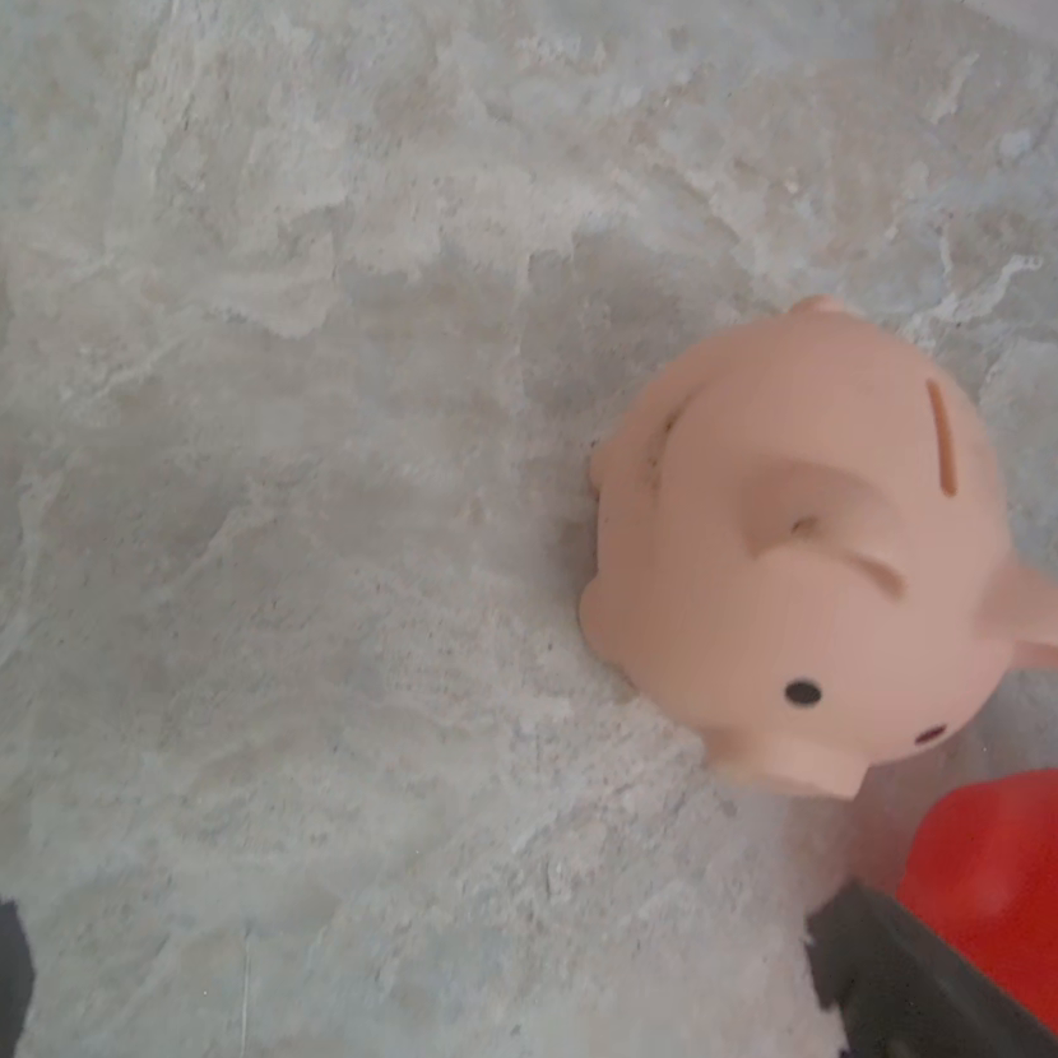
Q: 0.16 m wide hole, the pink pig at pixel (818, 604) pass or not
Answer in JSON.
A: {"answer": true}
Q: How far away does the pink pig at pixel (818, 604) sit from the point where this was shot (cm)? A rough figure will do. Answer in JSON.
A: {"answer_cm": 19}
